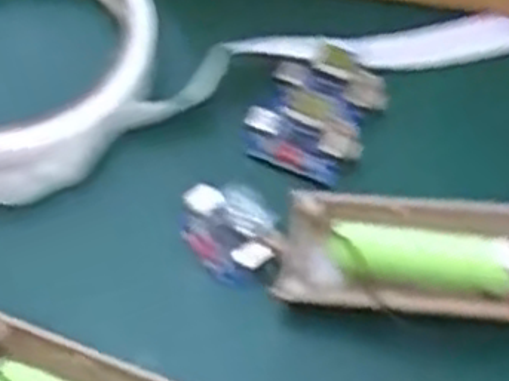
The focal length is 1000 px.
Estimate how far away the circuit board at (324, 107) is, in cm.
32.1
